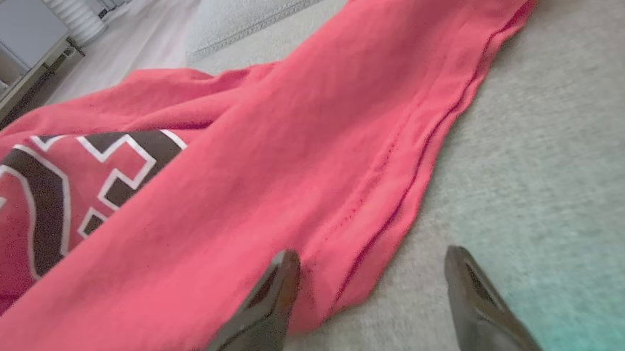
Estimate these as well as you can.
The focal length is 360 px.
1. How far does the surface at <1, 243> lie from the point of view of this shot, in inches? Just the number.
5.8
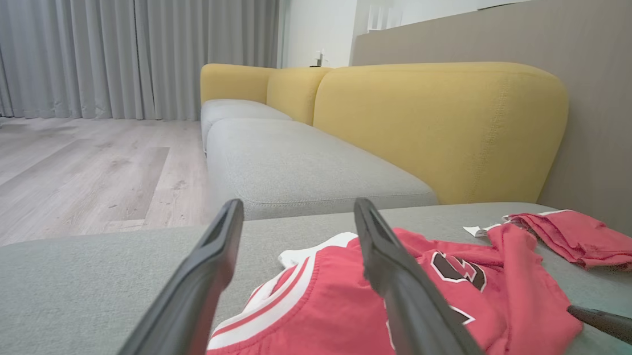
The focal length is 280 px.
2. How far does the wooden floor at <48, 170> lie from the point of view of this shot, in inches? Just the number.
56.0
